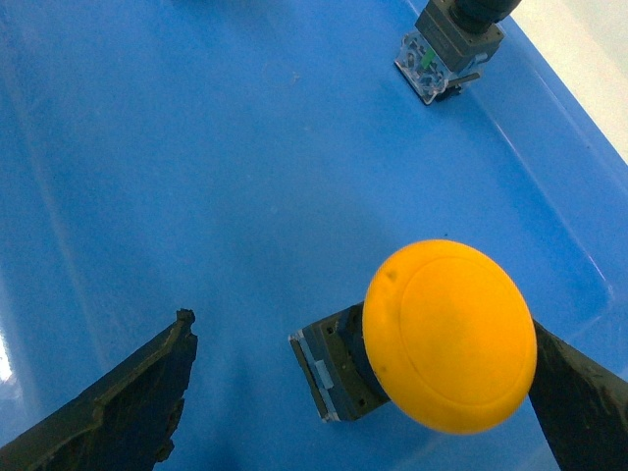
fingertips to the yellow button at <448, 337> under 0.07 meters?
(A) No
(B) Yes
(B) Yes
